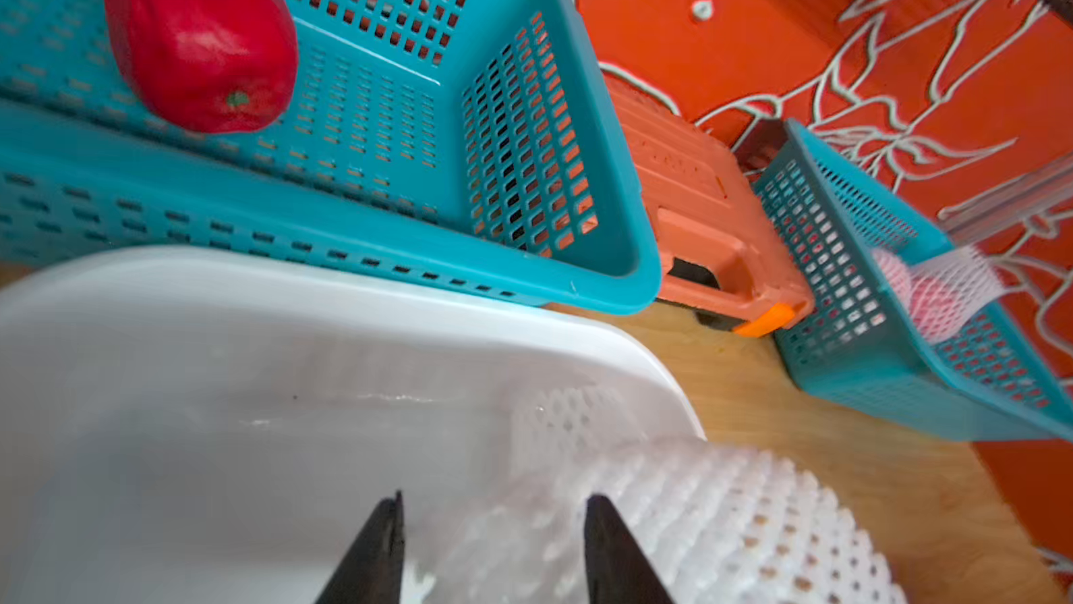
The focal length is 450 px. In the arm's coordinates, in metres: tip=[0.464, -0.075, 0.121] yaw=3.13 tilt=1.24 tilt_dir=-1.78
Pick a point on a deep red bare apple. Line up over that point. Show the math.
Deep red bare apple: pixel (197, 30)
Going straight down, the gripper lands at: (355, 585)
Gap right in the picture ≈ -0.113 m
Gap up in the picture ≈ 0.150 m
Picture right, in the arm's axes = (cos(yaw), sin(yaw)) = (cos(3.13), sin(3.13)) = (-1.000, 0.012)
Picture up, in the arm's axes = (-sin(yaw), cos(yaw)) = (-0.012, -1.000)
Move = gap right * picture right + gap up * picture up = -0.113 * (-1.000, 0.012) + 0.150 * (-0.012, -1.000) = (0.111, -0.151) m
Target = tip + move = (0.464, -0.075) + (0.111, -0.151) = (0.575, -0.226) m
Distance to move = sqrt(0.111^2 + (-0.151)^2) = 0.187 m
Lined up to begin with (within 0.02 m)? 0.187 >= 0.02, so no
